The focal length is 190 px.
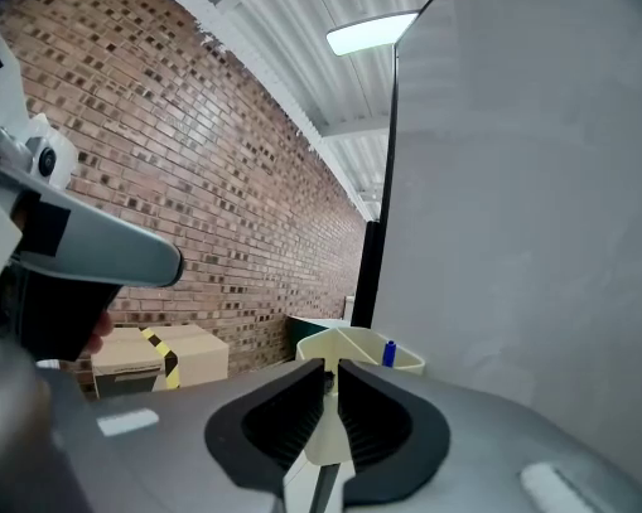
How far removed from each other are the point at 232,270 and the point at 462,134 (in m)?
1.426

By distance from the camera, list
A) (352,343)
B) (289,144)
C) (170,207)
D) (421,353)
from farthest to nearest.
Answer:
(289,144) > (170,207) > (352,343) > (421,353)

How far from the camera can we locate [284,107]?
1.532 m

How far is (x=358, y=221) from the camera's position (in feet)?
12.150

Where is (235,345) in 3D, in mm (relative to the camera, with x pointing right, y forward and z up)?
(-682, 1345, -691)

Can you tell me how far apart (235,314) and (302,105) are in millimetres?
2336

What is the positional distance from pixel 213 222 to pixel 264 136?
82.9 cm

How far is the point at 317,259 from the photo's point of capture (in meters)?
2.377

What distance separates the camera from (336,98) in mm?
1804

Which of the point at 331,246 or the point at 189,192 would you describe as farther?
the point at 331,246

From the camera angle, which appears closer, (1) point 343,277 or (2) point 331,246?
(2) point 331,246

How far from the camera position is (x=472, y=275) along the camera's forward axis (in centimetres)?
13.2

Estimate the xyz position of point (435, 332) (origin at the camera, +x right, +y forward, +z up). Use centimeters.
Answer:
(10.9, 15.5, -7.2)

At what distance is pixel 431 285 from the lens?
173 mm

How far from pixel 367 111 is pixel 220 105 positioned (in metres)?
1.648

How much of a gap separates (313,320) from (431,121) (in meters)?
1.957

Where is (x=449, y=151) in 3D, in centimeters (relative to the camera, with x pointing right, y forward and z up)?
(14.3, 17.5, 12.2)

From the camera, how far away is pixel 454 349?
0.425 ft

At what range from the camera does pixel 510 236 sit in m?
0.104

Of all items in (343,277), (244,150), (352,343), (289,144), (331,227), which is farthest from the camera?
(343,277)

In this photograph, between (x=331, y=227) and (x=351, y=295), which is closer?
(x=331, y=227)

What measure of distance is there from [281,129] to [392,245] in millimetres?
1808

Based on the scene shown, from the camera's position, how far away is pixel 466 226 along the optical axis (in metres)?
0.146
